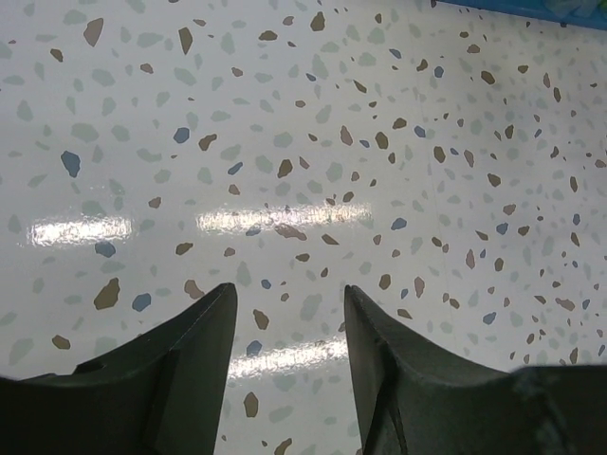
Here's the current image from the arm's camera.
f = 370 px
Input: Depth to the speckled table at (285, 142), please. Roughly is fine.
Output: 349 millimeters
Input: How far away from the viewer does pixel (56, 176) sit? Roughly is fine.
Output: 286 millimeters
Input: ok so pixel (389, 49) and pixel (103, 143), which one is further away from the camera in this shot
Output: pixel (389, 49)
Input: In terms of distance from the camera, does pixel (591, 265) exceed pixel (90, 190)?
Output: yes
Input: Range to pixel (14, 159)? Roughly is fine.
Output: 279 millimeters
